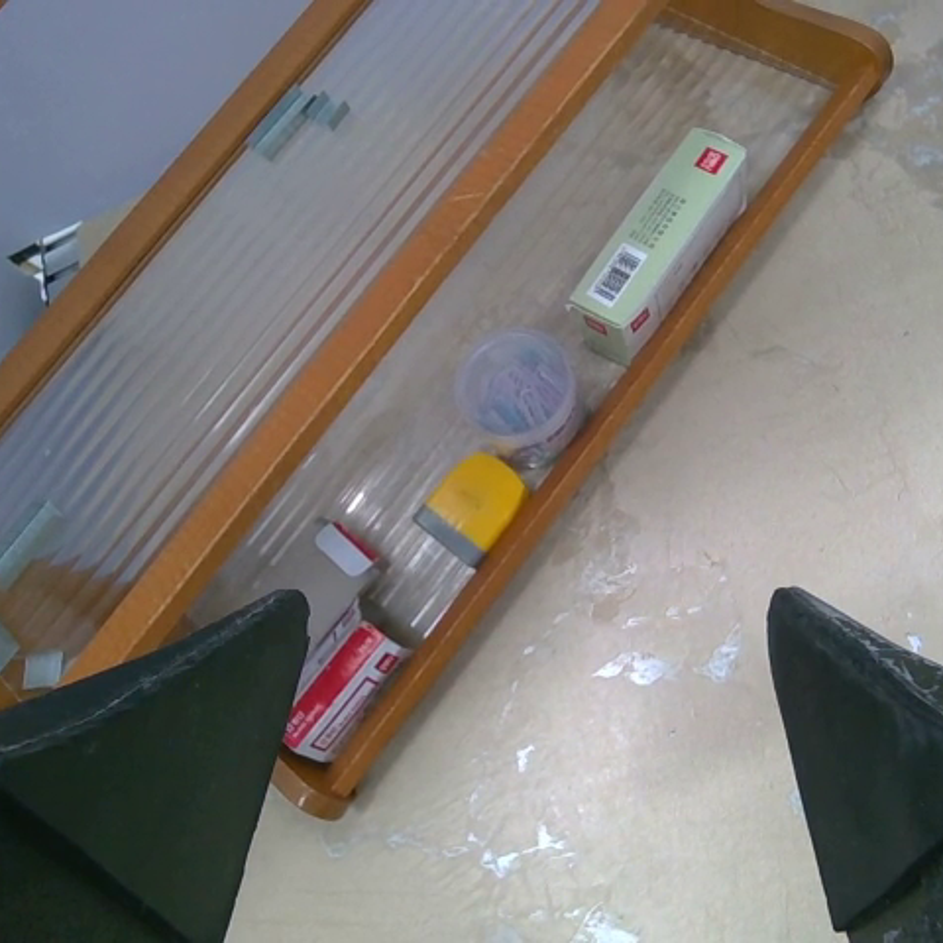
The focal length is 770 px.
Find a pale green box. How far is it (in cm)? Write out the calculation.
Position in the image: (688, 207)
Opposite edges: (588, 345), (736, 144)
Size in pixels = √((736 - 588)² + (345 - 144)²) = 250 px
True size ≈ 12.4 cm
Distance = focal length · true size / size in pixels = 770 · 12.4 / 250 = 38.2 cm
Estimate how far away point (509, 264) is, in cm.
46.1
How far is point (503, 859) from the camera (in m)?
0.362
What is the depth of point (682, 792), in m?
0.354
